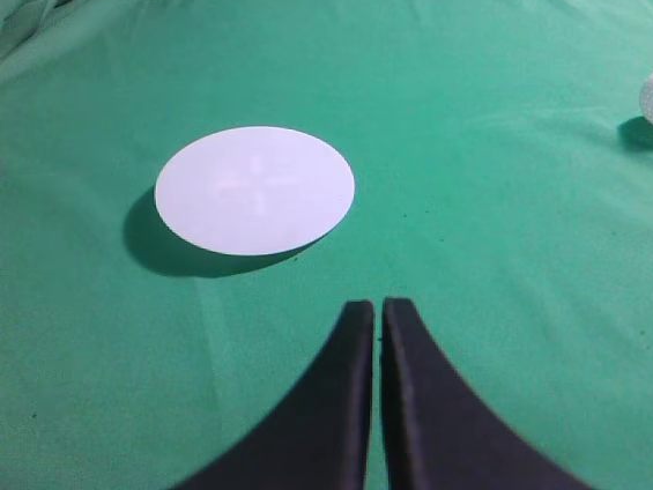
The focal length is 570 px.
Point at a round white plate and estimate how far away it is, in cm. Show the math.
Location: (260, 190)
Edge pixels: (155, 191), (354, 191)
Span in pixels = 354 - 155 = 199 px
Real span ≈ 11.7 cm
Distance = focal length × real span / span in pixels = 570 × 11.7 / 199 = 33.5 cm
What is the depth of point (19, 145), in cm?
41.5
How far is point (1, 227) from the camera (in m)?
0.35
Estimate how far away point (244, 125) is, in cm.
41.4
